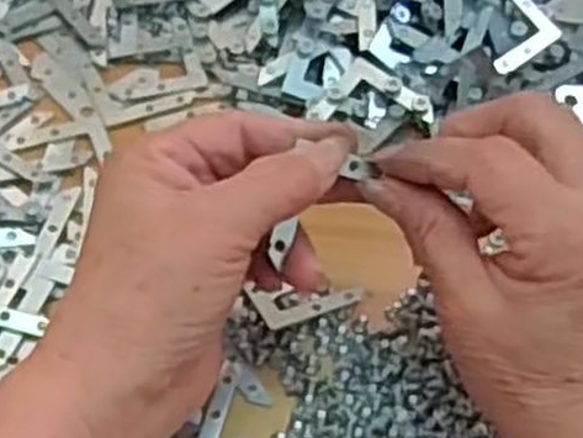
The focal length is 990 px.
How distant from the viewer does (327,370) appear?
0.359 metres

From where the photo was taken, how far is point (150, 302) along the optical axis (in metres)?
0.276

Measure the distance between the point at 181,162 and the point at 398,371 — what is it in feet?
0.381

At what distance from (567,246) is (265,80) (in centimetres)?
18.6

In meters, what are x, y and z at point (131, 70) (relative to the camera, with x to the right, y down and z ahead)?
(-0.071, -0.065, 0.437)

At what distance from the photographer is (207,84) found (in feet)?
1.428

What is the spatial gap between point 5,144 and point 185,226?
0.154 meters

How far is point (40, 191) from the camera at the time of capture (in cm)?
39.4

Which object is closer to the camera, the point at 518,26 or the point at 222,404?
the point at 222,404

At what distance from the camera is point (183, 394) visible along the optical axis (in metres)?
0.296

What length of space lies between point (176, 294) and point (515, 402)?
10.6cm

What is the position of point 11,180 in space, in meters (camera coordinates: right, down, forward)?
(-0.113, -0.015, 0.397)

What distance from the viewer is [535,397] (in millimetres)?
292

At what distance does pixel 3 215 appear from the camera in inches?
15.12

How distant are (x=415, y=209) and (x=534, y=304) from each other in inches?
1.95

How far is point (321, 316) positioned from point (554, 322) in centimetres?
10.8

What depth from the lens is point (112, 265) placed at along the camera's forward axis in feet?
0.929

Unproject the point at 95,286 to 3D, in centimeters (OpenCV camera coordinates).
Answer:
(-5.6, 2.0, 28.3)

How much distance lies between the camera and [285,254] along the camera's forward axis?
320 millimetres
